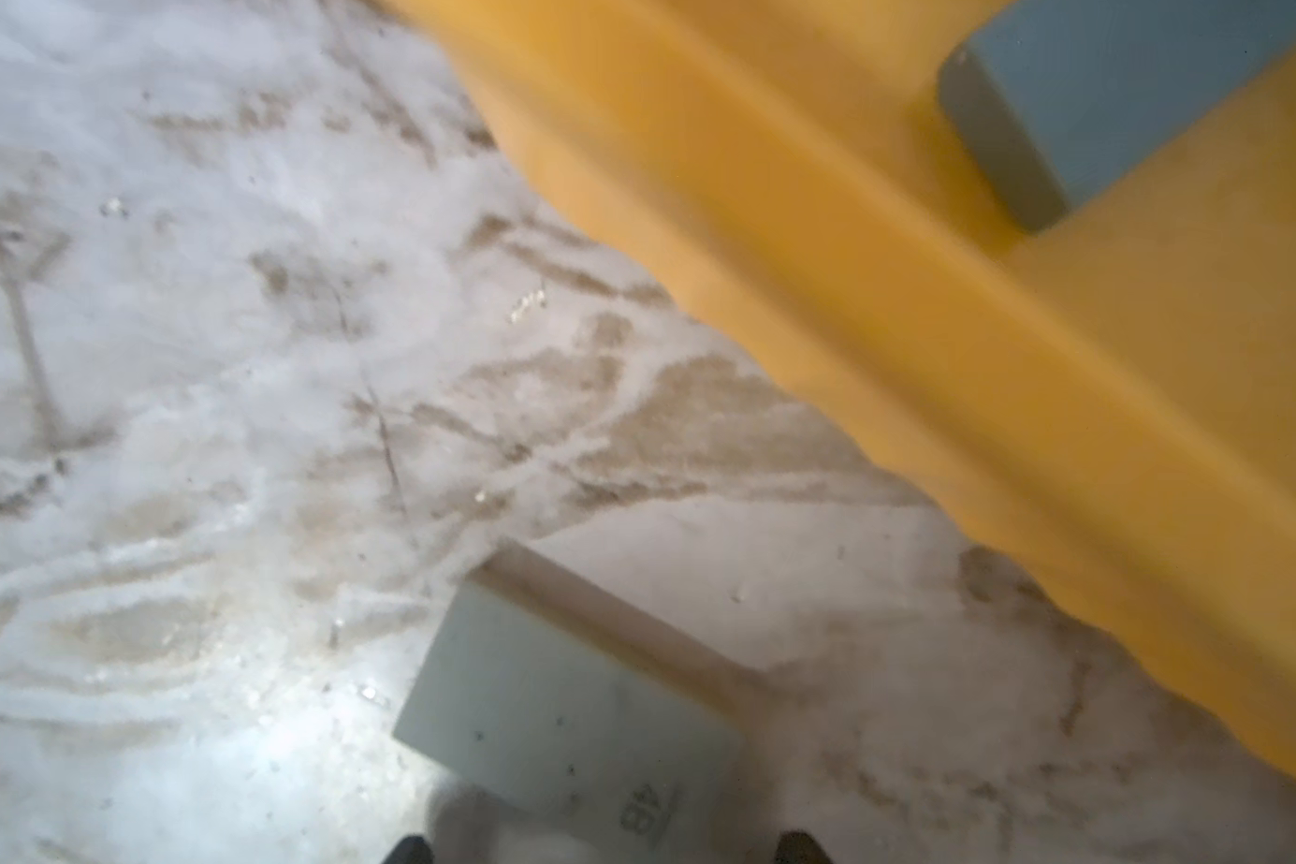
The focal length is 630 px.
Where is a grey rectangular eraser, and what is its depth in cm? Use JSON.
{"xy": [565, 695], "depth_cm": 8.7}
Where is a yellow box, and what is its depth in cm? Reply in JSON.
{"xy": [1195, 394], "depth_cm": 8.7}
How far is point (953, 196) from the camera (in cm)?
8.7
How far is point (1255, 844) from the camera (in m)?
0.095
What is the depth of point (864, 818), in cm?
9.6
